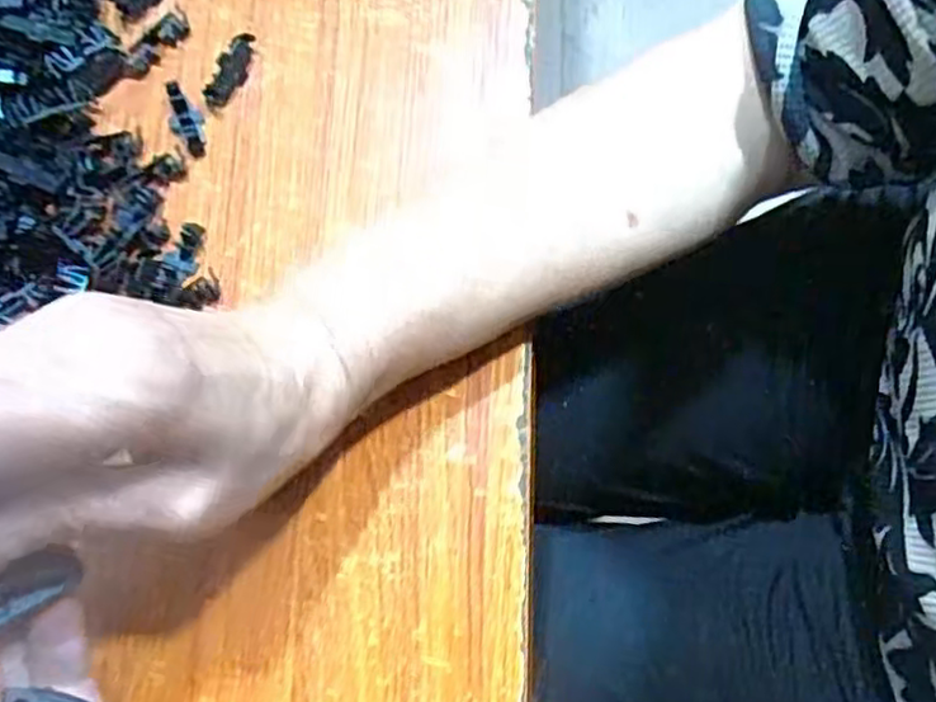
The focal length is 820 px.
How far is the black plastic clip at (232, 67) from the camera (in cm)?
35.6
